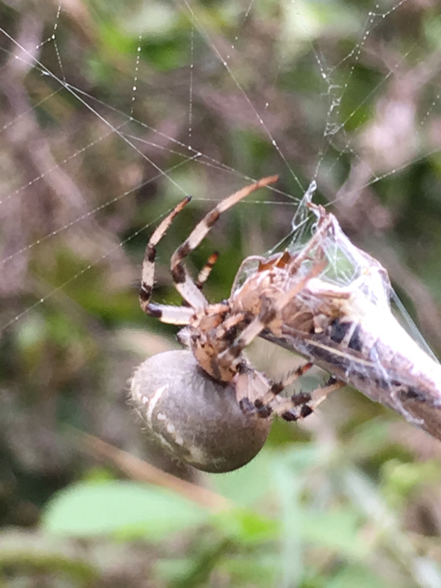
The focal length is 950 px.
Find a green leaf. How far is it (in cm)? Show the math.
Pixel: (119, 511)
Endpoints: (45, 511), (209, 512)
Apparent span = √((209 - 45)² + (512 - 511)²) = 164 px
True span ≈ 2.8 cm
Distance = focal length × true span / apparent span = 950 × 2.8 / 164 = 16.2 cm
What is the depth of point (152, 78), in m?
0.20
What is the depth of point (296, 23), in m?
0.19
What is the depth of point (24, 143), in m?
0.20
